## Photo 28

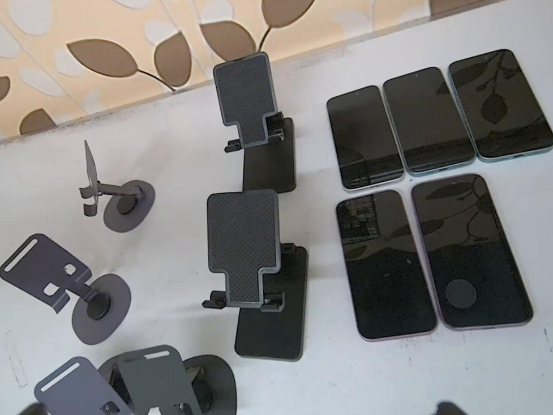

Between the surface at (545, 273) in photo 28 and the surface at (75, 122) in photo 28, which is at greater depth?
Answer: The surface at (75, 122) in photo 28
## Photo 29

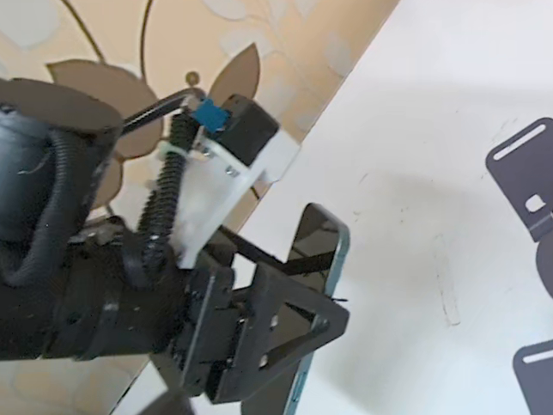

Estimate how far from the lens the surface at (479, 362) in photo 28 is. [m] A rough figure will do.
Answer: 0.34 m
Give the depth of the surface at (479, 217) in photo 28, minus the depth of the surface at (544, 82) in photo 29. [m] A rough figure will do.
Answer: -0.16 m
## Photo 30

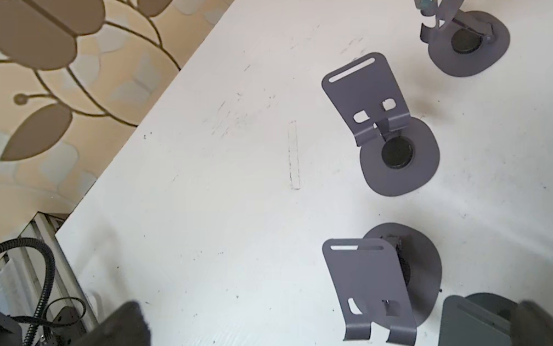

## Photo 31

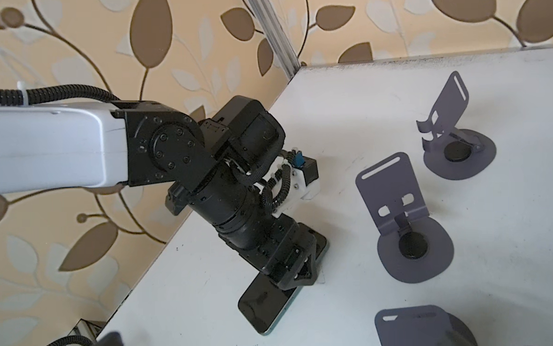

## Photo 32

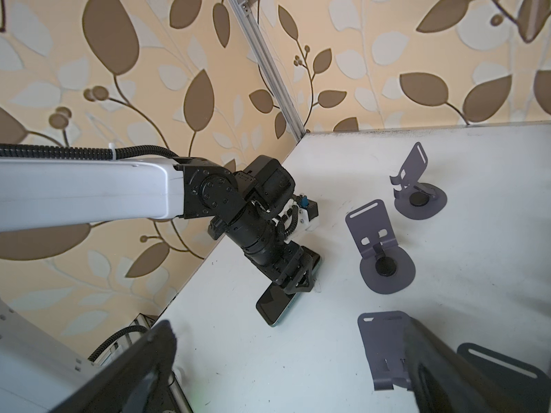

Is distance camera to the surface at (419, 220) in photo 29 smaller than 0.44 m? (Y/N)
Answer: N
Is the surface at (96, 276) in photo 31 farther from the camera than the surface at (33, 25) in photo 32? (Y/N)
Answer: Y
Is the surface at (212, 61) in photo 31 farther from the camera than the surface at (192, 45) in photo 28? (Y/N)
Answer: Y
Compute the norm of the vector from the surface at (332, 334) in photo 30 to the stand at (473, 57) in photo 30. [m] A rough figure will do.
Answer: 0.30 m
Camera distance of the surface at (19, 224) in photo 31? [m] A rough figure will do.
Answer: 0.52 m
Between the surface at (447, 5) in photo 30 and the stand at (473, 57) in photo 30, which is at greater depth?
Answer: The stand at (473, 57) in photo 30
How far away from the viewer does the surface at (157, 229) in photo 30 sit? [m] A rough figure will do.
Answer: 0.54 m
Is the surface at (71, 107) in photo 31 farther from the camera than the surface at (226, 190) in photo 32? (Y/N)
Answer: N
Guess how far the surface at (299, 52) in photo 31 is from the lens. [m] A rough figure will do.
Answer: 0.83 m
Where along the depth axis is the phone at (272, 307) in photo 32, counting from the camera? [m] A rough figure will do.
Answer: 0.43 m
